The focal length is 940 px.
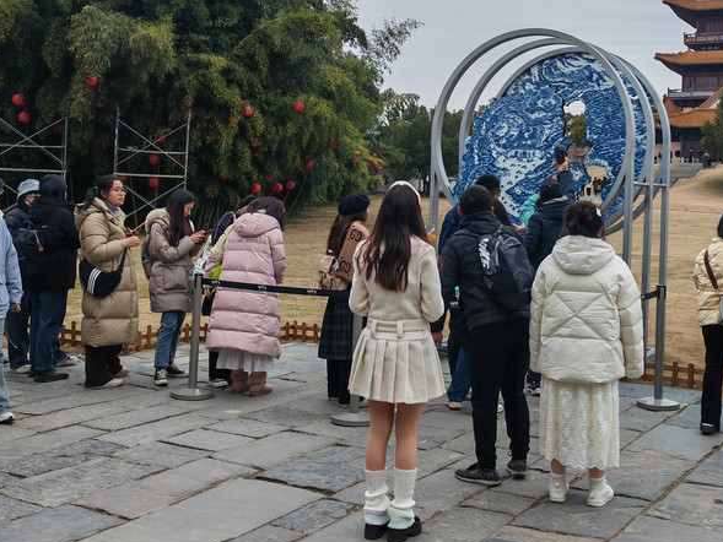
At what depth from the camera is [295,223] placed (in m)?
20.2

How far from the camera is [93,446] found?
16.3ft

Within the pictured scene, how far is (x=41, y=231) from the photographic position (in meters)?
6.45

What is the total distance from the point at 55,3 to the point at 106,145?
7.96ft

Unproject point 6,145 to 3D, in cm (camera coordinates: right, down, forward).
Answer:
(-554, -199, 1496)

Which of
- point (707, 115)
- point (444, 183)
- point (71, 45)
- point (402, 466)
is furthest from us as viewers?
point (707, 115)

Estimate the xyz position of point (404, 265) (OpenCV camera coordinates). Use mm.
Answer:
(171, -24, 3728)

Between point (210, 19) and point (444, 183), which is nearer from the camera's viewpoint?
point (444, 183)

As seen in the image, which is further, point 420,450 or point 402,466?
point 420,450

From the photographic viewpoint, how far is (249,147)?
1633 cm

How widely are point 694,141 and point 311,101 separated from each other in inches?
1179

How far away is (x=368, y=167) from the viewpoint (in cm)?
2230

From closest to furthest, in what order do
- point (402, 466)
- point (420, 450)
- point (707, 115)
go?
point (402, 466), point (420, 450), point (707, 115)

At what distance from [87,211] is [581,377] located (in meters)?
3.51

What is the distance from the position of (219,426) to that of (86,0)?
464 inches

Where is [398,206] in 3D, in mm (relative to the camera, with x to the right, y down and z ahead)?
(150, -262, 3791)

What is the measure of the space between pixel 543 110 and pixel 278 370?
9.21 feet

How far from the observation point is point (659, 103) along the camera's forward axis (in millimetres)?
6886

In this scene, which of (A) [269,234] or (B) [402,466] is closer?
(B) [402,466]

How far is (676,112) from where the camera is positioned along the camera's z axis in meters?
42.3

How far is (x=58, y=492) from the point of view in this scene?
4282 millimetres

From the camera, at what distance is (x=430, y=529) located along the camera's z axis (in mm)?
3870

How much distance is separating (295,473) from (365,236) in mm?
1585
